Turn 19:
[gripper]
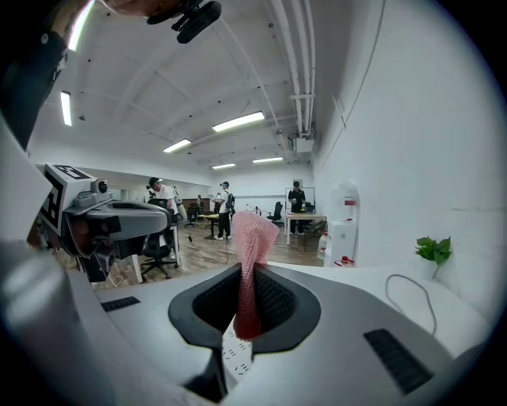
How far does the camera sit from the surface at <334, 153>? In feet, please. Depth: 6.4 ft.
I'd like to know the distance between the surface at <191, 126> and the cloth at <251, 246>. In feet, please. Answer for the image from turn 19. 14.7 ft
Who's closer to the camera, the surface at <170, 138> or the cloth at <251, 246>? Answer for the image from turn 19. The cloth at <251, 246> sits closer.
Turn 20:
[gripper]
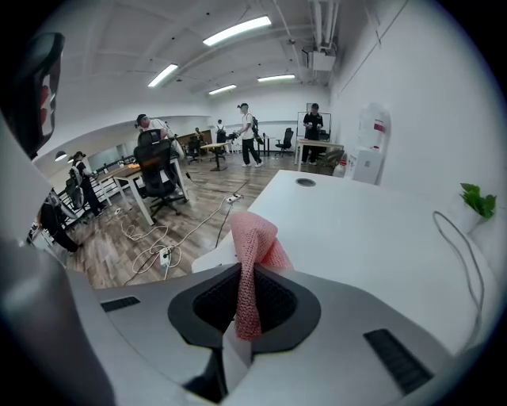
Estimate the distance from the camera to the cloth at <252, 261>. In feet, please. Around 0.3 ft.
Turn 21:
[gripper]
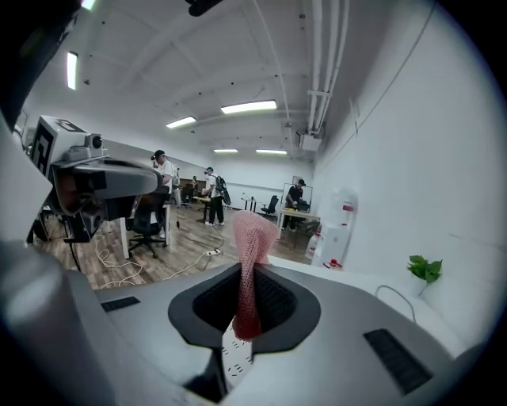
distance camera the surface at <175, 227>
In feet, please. The surface at <175, 227> sits about 8.7 ft away.
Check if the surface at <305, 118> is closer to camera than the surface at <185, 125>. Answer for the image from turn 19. Yes
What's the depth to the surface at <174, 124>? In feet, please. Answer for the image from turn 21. Looks like 9.7 ft.
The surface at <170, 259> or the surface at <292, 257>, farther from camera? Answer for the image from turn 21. That would be the surface at <292, 257>.
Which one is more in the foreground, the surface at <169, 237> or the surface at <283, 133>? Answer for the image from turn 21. Closer: the surface at <169, 237>
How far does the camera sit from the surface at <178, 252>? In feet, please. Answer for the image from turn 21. 5.6 ft from the camera.
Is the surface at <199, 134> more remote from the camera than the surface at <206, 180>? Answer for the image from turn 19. No
